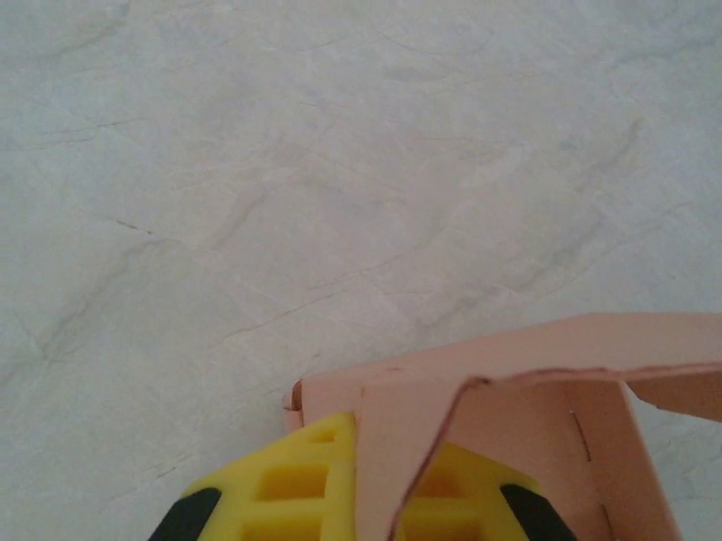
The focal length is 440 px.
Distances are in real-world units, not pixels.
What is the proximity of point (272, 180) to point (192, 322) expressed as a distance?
8.6 centimetres

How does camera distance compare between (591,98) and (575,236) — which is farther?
(591,98)

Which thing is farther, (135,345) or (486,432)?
(486,432)

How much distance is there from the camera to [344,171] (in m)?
0.252

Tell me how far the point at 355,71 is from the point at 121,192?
0.157 meters

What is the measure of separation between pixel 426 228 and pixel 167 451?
0.171 meters

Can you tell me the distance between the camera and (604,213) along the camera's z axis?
28.8 centimetres

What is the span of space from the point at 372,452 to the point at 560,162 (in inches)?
10.93

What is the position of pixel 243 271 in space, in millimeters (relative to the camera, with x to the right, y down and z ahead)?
(-55, 0, 220)

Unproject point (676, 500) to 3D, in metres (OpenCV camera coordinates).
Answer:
(0.172, 0.122, 0.234)

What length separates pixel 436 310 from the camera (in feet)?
0.779

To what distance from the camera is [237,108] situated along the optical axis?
0.249 meters

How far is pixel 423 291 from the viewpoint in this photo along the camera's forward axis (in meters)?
0.239

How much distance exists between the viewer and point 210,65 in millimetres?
254

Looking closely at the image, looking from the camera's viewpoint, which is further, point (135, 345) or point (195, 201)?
point (195, 201)

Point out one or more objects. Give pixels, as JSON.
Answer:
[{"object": "paper box", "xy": [530, 384]}]

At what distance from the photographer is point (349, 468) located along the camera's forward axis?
0.068 metres

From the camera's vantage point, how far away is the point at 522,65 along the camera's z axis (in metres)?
0.315
